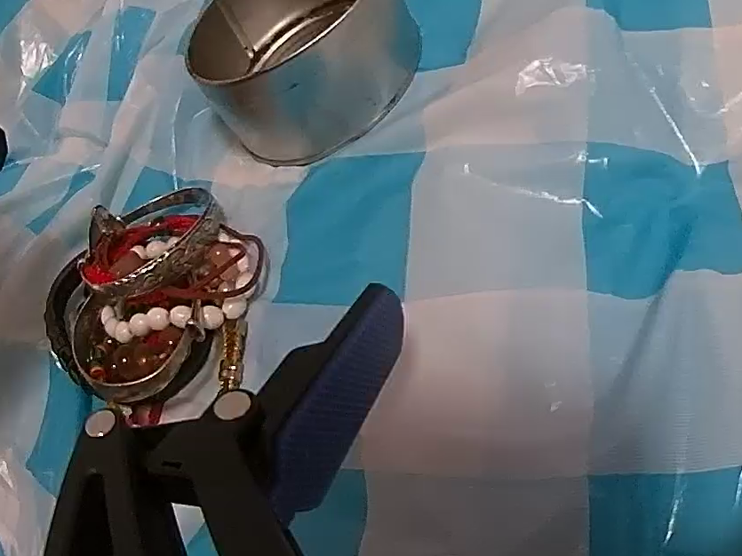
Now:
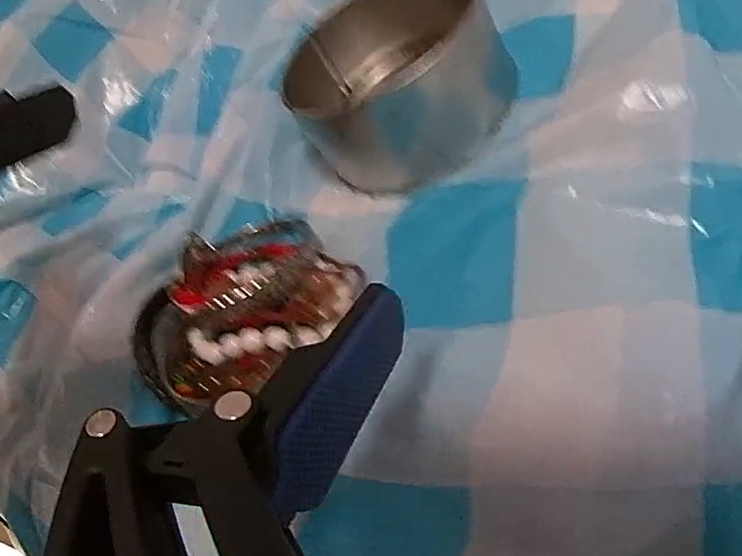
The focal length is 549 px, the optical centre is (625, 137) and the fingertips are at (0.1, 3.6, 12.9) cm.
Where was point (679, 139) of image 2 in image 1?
[576, 116]
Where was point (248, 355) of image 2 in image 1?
[153, 333]
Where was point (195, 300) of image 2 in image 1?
[102, 276]
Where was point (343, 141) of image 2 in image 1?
[244, 108]
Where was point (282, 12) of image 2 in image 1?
out of view
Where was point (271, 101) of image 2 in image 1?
[178, 66]
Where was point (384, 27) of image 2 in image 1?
out of view
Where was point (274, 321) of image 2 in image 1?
[179, 299]
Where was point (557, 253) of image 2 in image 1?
[449, 232]
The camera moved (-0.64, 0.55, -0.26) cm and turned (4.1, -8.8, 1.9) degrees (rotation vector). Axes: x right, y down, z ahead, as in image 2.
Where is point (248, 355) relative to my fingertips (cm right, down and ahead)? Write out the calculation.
In image 1: (153, 333)
Lens distortion: too large to triangulate
Estimated depth ≈ 13.5 cm
Right of the camera ≈ -12.1 cm
Down from the camera ≈ 7.0 cm
From the fingertips = (right, down, depth) - fingertips = (-12.1, 7.0, 13.5) - (0.1, 3.6, 12.9) = (-12.2, 3.4, 0.6) cm
Between the fingers? no
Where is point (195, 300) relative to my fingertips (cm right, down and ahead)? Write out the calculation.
In image 1: (102, 276)
Lens distortion: too large to triangulate
Estimated depth ≈ 14.0 cm
Right of the camera ≈ -14.9 cm
Down from the camera ≈ 5.6 cm
From the fingertips = (right, down, depth) - fingertips = (-14.9, 5.6, 14.0) - (0.1, 3.6, 12.9) = (-15.0, 2.0, 1.1) cm
Between the fingers? no
